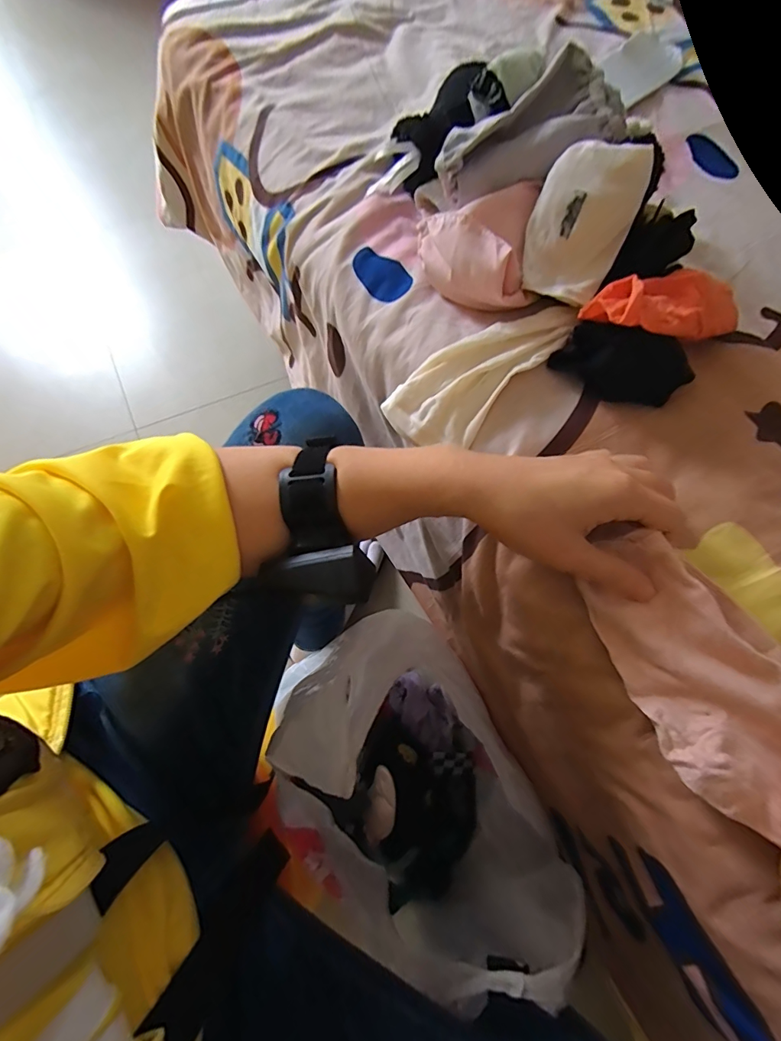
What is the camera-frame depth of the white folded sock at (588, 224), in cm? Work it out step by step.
Edge pixels: (632, 142), (563, 303)
Actual size across the line of sight: about 12.8 cm
Size in the image = sqrt((632 - 563)^2 + (303 - 142)^2) = 175 px
Focal length: about 450 px
Depth = focal length * actual size / size in the image = 450 * 12.8 / 175 = 32.9 cm
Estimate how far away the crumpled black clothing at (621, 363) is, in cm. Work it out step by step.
Edge pixels: (551, 354), (695, 377)
Actual size across the line of sight: about 10.5 cm
Size in the image = sqrt((695 - 551)^2 + (377 - 354)^2) = 146 px
Depth = focal length * actual size / size in the image = 450 * 10.5 / 146 = 32.4 cm
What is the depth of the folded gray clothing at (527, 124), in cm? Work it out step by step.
Edge pixels: (448, 203), (608, 83)
Actual size across the line of sight: about 15.1 cm
Size in the image = sqrt((608 - 448)^2 + (203 - 83)^2) = 200 px
Depth = focal length * actual size / size in the image = 450 * 15.1 / 200 = 34.0 cm
